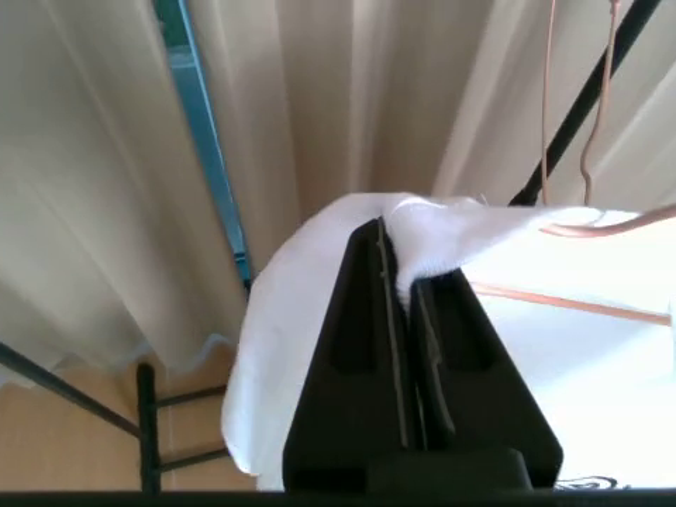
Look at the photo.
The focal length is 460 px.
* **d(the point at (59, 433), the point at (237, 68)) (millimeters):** 1118
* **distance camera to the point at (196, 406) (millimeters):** 1257
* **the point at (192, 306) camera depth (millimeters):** 1133
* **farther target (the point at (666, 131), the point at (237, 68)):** point at (666, 131)
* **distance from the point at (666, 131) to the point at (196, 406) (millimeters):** 1287
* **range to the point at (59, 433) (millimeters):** 1211
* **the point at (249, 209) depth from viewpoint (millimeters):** 808
